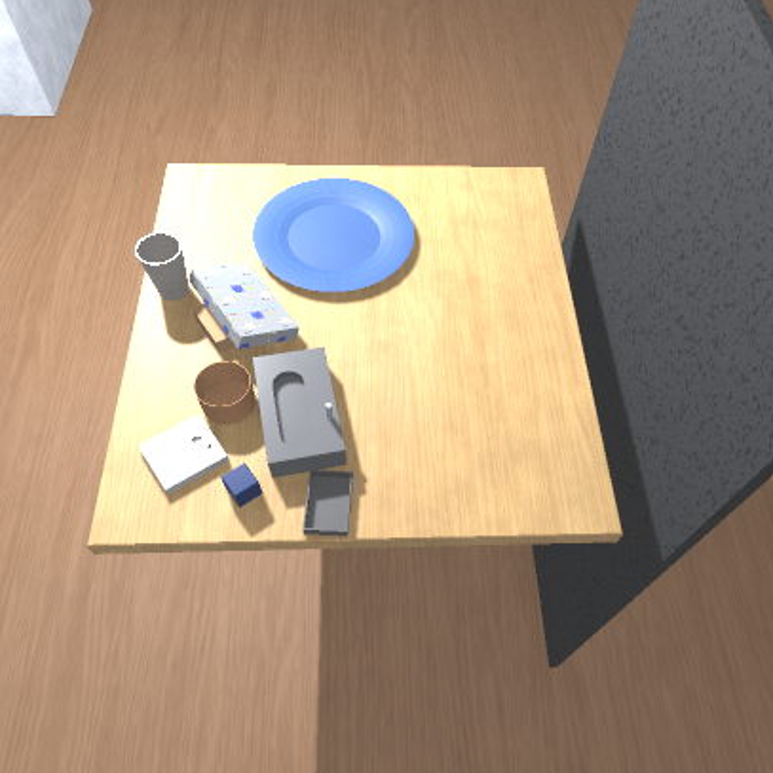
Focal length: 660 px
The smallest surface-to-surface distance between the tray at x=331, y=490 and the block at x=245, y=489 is 60 mm.
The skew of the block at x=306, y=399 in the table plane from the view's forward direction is 13 degrees.
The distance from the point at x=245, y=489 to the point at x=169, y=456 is 126 mm.
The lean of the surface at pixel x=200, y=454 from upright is 89 degrees.
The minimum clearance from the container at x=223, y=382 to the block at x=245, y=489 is 85 mm.
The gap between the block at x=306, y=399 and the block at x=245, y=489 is 22 mm.
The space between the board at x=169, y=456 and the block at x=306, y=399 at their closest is 52 mm.
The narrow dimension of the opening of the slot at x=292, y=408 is 44 mm.
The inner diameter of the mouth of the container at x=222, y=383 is 74 mm.
